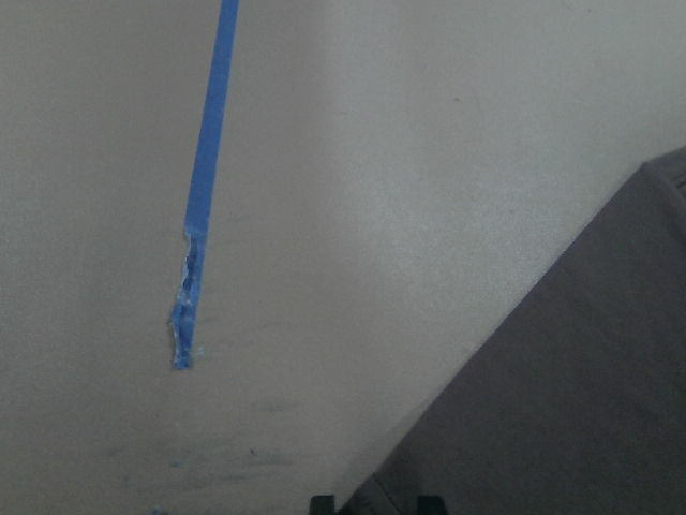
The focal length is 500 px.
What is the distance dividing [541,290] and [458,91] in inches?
4.61

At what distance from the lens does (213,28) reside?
0.27 m

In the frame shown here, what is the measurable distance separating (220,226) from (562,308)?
0.14m

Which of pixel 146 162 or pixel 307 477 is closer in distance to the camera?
pixel 307 477

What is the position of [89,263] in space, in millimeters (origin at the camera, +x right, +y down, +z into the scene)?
(-100, 1, 197)

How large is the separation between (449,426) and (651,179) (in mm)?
158

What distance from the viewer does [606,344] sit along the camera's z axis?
19.3cm

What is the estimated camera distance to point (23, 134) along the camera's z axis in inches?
8.95

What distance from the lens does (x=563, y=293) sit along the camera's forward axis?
0.20 metres

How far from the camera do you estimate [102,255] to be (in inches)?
7.82

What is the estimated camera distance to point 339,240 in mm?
209

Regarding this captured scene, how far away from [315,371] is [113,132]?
14.8cm

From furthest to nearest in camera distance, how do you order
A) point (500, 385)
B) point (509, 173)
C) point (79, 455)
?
point (509, 173) → point (500, 385) → point (79, 455)

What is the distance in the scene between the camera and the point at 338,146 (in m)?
0.24

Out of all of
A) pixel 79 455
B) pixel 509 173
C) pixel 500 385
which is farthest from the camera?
pixel 509 173

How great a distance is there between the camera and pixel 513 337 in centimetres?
19.2

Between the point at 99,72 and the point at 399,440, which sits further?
the point at 99,72

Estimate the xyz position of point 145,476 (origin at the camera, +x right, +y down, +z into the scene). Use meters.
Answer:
(-0.064, 0.069, 0.160)

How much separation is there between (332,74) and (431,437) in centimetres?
18.5

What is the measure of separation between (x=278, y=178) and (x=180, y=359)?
90 millimetres

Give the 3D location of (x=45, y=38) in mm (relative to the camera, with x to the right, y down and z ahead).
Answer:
(-157, -117, 261)

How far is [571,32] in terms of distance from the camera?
0.959 feet

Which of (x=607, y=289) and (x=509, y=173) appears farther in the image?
(x=509, y=173)
